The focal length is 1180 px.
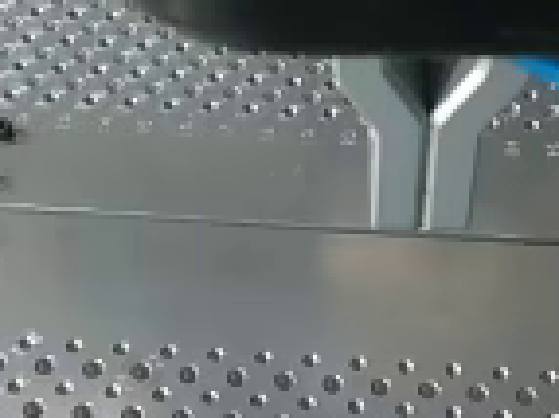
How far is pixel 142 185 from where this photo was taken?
1.838 feet

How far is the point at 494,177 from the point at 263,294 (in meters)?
0.126

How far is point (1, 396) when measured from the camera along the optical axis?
495 mm

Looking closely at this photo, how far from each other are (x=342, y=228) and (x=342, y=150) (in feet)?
0.153

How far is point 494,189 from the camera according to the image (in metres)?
0.556

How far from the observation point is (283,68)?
0.605m

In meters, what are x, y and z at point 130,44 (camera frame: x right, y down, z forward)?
(-0.077, -0.085, 0.616)

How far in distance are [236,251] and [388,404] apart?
0.328 ft

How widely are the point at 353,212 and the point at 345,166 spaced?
0.028m

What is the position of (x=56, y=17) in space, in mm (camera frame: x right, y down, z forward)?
(-118, -101, 629)

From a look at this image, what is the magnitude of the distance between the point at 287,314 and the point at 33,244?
4.74 inches

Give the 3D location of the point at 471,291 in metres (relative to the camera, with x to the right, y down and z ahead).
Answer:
(0.084, 0.036, 0.522)

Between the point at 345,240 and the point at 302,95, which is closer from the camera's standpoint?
the point at 345,240

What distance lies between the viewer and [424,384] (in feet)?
1.624

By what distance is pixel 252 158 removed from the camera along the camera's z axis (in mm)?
569

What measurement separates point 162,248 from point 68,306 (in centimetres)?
4.9

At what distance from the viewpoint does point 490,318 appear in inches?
20.22

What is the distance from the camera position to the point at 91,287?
0.526 metres

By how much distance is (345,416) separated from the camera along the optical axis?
0.487 m
